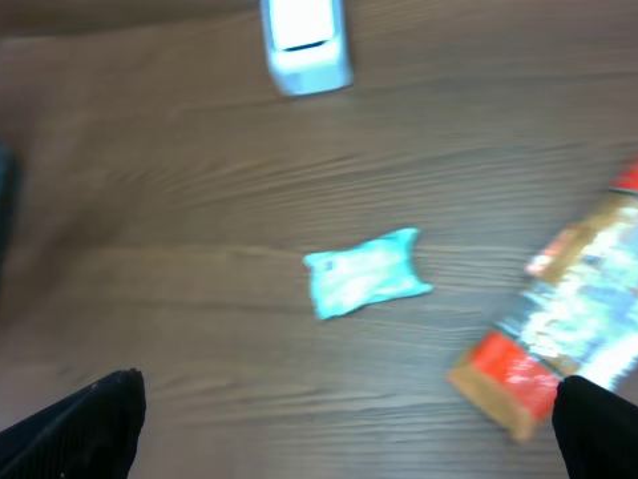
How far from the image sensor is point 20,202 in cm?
71.0

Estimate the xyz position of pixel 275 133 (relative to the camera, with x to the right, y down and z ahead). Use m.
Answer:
(-0.057, -0.144, 0.593)

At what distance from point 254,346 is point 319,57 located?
14.20 inches

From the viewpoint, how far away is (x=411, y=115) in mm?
538

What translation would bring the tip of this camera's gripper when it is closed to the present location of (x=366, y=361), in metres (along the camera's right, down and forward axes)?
(0.047, 0.101, 0.385)

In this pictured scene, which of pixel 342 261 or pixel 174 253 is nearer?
pixel 342 261

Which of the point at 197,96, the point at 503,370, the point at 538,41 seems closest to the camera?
the point at 503,370

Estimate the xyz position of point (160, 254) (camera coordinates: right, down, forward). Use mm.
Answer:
(-214, 21, 602)

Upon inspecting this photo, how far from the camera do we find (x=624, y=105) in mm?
458

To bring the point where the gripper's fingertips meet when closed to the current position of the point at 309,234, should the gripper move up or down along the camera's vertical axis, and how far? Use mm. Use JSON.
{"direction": "up", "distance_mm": 40}

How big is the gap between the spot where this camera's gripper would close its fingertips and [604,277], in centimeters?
37.9

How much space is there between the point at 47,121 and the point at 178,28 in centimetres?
26.9

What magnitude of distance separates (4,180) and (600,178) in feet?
2.676

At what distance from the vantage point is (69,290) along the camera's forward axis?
0.635 metres

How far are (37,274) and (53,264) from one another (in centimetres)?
3.0

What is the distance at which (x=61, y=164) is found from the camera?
0.705m

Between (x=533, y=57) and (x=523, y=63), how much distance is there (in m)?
0.014

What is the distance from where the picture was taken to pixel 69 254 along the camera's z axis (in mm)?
651

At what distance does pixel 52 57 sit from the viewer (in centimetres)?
78.0

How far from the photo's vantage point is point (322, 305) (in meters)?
0.488

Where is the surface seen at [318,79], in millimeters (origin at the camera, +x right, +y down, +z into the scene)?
(0, -208, 560)

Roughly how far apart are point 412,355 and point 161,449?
12.72 inches

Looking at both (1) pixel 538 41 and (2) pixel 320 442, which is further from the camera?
(1) pixel 538 41

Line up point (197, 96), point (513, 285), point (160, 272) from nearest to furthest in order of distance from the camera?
point (513, 285) → point (160, 272) → point (197, 96)

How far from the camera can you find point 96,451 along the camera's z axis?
0.083 metres

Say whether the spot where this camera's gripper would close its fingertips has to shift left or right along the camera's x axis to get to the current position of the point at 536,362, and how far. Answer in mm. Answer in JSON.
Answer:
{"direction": "right", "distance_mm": 192}

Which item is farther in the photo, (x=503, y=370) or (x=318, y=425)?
(x=318, y=425)
